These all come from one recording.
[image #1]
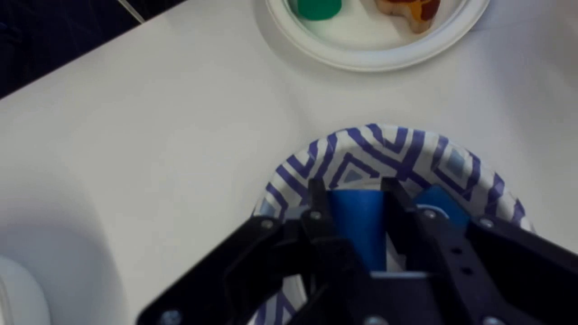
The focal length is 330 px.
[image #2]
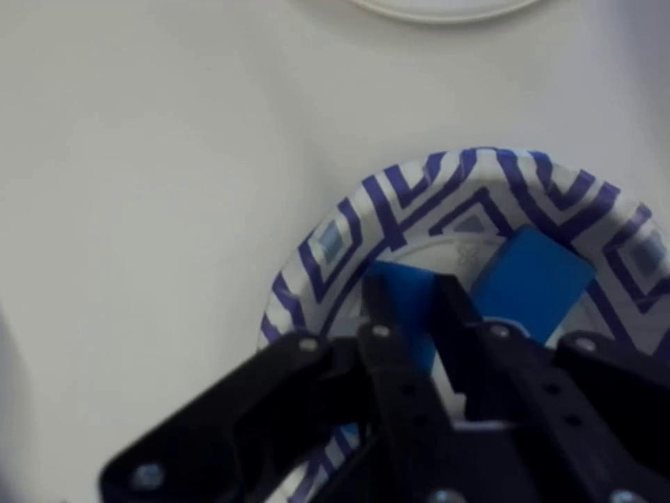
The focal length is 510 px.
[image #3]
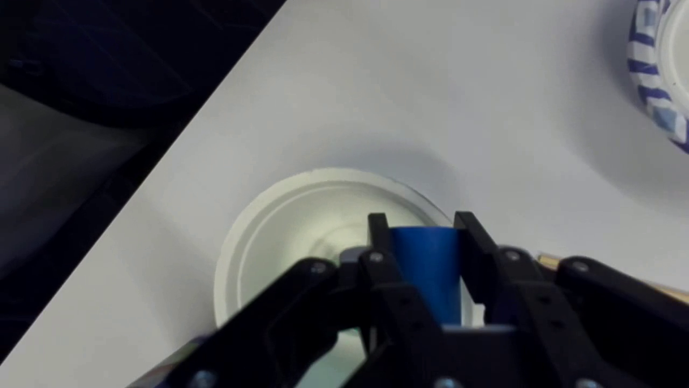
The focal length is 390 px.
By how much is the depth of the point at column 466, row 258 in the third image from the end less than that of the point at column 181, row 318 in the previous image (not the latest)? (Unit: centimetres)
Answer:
11.8 cm
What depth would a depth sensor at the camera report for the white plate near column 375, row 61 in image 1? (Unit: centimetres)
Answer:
21.7 cm
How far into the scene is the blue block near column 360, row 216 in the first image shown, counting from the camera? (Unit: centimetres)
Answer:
15.0 cm
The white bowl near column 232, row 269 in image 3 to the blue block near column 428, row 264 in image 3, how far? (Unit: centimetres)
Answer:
12.5 cm
